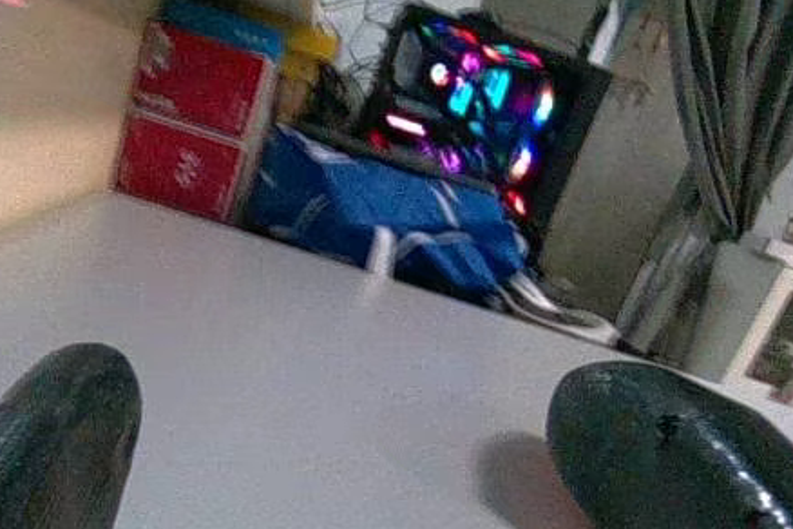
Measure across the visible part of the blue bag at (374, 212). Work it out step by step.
Real size ~ 37.4 cm
Edge pixels: (258, 177), (526, 259)
Size in pixels = sqrt((526 - 258)**2 + (259 - 177)**2) = 280 px
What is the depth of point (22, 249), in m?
0.545
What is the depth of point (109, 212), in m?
0.754
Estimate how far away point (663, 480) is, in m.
0.078
